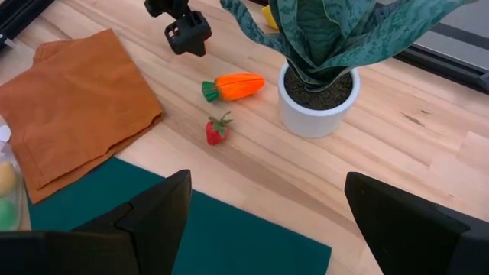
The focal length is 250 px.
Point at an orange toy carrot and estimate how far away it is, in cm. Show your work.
Position in the image: (233, 86)
Opposite edges: (203, 94), (263, 79)
Apparent size = sqrt((263 - 203)**2 + (94 - 79)**2) = 62 px
True size ~ 9.1 cm
Depth = focal length * true size / apparent size = 250 * 9.1 / 62 = 36.7 cm
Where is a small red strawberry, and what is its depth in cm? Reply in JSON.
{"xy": [216, 127], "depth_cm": 34.3}
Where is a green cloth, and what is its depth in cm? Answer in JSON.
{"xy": [234, 244], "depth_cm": 31.0}
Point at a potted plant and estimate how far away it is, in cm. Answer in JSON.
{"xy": [340, 34], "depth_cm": 21.8}
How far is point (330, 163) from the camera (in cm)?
33.4
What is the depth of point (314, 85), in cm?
27.0
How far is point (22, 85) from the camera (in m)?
0.418
